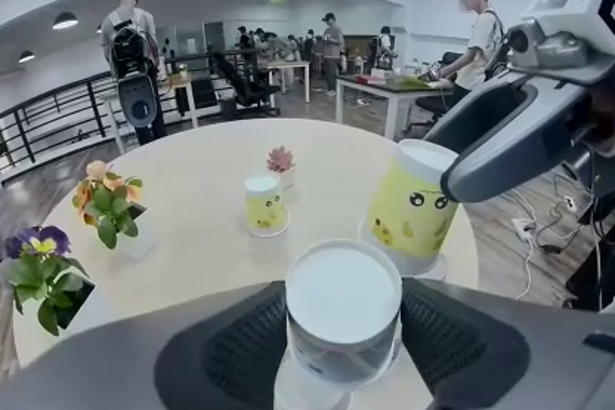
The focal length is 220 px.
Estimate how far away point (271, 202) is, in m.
0.319
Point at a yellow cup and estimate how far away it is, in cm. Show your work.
Location: (266, 216)
Edge pixels: (248, 206), (285, 204)
Span in pixels = sqrt((285 - 248)^2 + (206 - 204)^2) = 37 px
True span: about 5.5 cm
Depth = focal length * true span / span in pixels = 220 * 5.5 / 37 = 32.7 cm
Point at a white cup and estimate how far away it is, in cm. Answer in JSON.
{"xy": [342, 286], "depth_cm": 9.1}
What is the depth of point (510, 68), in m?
0.148
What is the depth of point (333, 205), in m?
0.420
